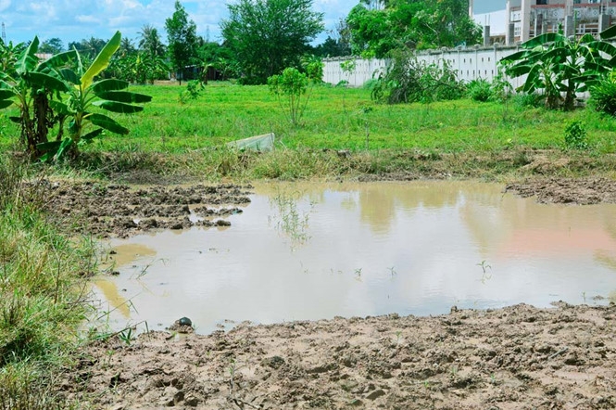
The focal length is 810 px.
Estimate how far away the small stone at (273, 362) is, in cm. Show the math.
Endpoints: (264, 358), (283, 364)
Real size ≈ 11.4 cm
Size in pixels = √((283 - 264)² + (364 - 358)²) = 20 px
Distance = focal length · real size / size in pixels = 810 · 11.4 / 20 = 461.7 cm
